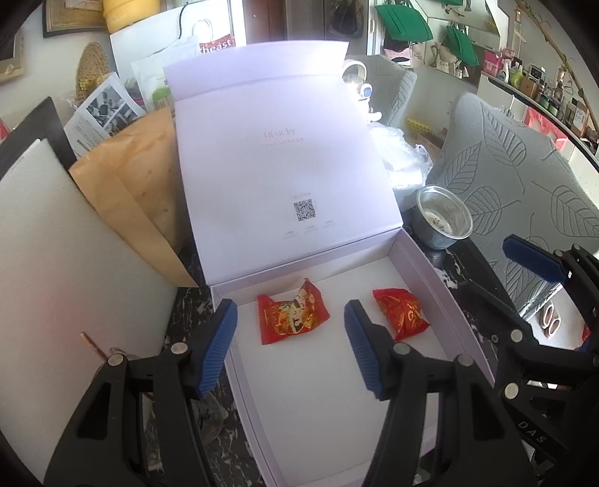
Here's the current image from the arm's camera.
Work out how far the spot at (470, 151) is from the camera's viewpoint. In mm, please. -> 338 millimeters from the camera.
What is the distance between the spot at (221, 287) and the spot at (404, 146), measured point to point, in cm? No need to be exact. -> Just about 30 centimeters.
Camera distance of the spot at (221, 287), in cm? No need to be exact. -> Roughly 21 centimeters.
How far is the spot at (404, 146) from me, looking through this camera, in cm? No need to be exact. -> 28 centimeters or so.
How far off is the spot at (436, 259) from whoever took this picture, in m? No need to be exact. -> Estimated at 0.28 meters.
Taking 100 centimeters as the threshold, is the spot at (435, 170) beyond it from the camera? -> No.
